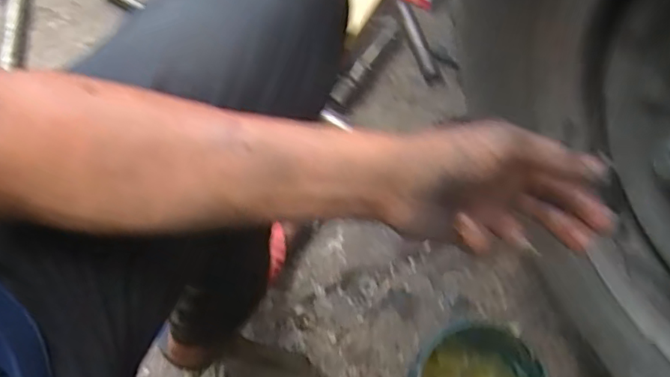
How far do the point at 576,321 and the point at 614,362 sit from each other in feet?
0.16

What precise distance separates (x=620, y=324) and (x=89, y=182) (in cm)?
47.0

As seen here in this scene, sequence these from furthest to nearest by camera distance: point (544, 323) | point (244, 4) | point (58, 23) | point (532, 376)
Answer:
point (58, 23) → point (544, 323) → point (532, 376) → point (244, 4)

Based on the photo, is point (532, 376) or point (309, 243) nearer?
point (532, 376)

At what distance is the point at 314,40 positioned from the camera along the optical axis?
40.5 centimetres

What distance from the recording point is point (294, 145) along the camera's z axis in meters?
0.34

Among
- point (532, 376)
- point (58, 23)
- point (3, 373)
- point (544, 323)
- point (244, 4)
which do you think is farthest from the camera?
point (58, 23)

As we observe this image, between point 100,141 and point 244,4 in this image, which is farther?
point 244,4

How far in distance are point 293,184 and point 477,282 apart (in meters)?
0.49

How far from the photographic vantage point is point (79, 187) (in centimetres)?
31.9

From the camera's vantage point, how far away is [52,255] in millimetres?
377

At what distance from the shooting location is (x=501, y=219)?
1.209 feet

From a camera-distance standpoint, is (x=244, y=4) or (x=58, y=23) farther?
(x=58, y=23)

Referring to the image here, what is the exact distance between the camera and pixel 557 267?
0.56 meters

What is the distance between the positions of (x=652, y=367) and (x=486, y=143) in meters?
0.32

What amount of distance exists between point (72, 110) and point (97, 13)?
0.74 metres

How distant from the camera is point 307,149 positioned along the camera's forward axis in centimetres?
34.4

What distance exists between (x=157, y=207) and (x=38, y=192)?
6.1cm

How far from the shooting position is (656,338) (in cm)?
50.2

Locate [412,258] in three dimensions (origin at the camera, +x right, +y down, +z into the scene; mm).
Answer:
(105, 95, 771)

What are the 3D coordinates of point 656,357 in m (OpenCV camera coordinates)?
(0.290, 0.153, 0.503)

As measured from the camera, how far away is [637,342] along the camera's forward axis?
517 millimetres

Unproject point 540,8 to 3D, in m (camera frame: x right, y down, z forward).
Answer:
(0.174, -0.152, 0.487)
